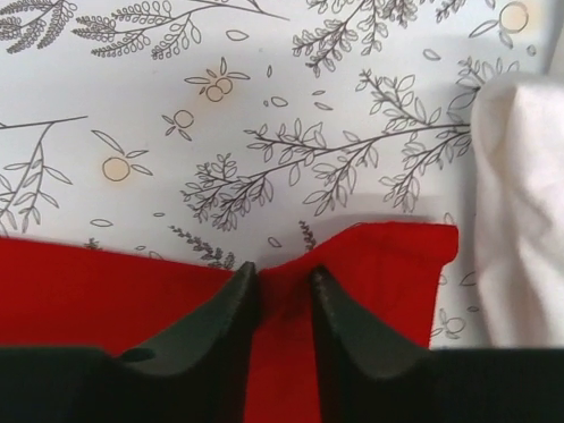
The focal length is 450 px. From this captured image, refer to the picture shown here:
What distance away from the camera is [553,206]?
0.109 meters

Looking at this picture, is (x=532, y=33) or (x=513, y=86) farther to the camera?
(x=532, y=33)

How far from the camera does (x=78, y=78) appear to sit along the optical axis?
5.47 inches

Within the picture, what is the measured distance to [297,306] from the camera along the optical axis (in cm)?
15.5

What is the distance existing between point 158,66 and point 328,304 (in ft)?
0.295

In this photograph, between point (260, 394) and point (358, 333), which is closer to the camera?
point (358, 333)

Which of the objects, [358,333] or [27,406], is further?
[358,333]

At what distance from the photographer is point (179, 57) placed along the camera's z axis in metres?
0.138

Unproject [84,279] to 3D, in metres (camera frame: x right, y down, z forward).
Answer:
(-0.067, 0.023, 0.150)

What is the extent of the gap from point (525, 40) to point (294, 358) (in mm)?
131

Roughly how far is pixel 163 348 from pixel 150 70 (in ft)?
0.305

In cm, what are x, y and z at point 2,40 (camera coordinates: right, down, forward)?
(-8.5, -5.2, 13.6)

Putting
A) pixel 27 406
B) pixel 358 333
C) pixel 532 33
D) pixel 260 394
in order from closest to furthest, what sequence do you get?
pixel 27 406
pixel 358 333
pixel 532 33
pixel 260 394

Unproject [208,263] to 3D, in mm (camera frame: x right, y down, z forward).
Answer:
(-25, 18, 153)

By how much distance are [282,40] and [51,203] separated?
92 mm

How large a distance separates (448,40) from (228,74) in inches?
2.76

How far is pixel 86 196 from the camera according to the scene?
0.147 meters

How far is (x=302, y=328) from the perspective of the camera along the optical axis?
0.157 meters

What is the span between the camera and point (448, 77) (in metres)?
0.142

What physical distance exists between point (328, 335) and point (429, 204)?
0.078 meters

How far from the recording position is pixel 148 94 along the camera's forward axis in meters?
0.141

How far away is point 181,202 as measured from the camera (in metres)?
0.148

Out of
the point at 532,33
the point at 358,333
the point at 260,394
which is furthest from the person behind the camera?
the point at 260,394
